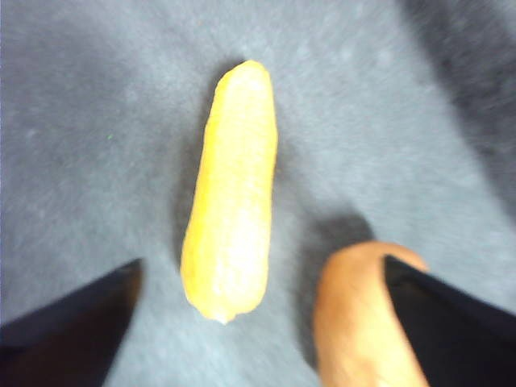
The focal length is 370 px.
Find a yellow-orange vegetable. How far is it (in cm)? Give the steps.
Pixel: (231, 194)
Edges: (220, 321), (238, 65)
Apparent span = sqrt((238 - 220)**2 + (321 - 65)**2) = 257 px
Physical span ~ 13.4 cm
Depth = focal length * physical span / apparent span = 370 * 13.4 / 257 = 19.3 cm
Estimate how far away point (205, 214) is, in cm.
17.6
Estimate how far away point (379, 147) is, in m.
0.235
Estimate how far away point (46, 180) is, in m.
0.196
